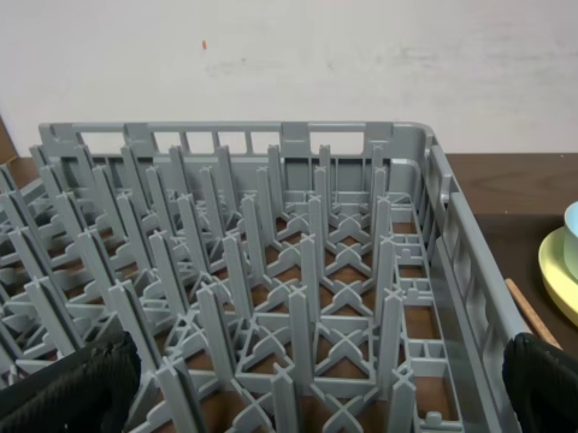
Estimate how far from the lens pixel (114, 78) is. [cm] 58.6cm
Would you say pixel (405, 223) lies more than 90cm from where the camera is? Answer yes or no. no
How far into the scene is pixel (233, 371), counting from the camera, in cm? 26.6cm
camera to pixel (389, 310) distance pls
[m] 0.215m
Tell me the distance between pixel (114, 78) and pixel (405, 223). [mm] 462mm
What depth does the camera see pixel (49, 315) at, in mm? 254mm
